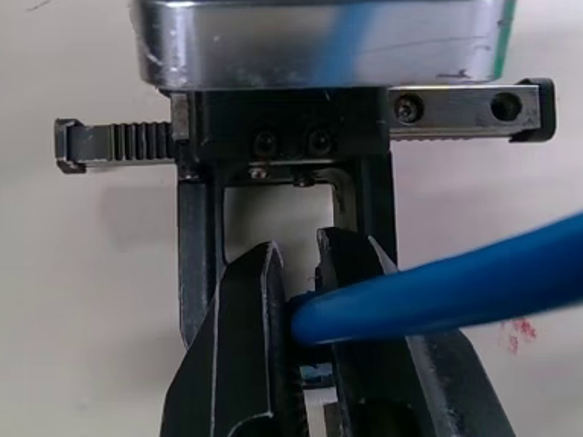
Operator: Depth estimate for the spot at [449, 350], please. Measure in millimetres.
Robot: 69 millimetres
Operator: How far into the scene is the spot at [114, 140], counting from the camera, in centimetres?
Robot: 13.2 centimetres
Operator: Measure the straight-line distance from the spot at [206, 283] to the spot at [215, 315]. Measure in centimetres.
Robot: 4.0 centimetres
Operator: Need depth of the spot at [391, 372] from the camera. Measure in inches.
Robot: 2.6 inches
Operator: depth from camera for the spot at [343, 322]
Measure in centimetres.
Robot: 6.8 centimetres
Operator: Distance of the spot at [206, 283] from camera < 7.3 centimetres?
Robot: no
